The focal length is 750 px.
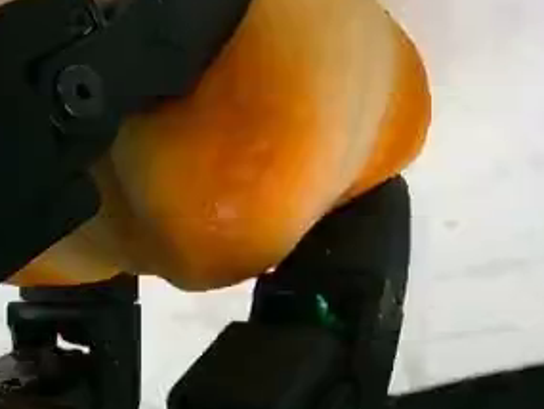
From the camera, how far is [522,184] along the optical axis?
25.0 centimetres

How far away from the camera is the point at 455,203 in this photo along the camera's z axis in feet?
0.847

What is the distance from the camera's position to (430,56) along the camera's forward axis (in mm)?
191

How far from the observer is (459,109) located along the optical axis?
0.211 m

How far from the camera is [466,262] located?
30.1 centimetres

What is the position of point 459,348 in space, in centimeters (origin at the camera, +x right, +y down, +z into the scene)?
(9.9, 7.7, 39.0)

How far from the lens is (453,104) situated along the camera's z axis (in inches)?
8.25

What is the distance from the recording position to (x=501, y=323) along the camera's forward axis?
36.1 cm

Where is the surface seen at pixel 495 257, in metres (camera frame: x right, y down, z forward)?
(0.089, 0.021, 0.297)

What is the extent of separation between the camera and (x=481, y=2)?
0.176m

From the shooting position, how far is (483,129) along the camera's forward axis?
0.221m

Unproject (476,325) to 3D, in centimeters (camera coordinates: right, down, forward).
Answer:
(10.0, 5.9, 36.1)
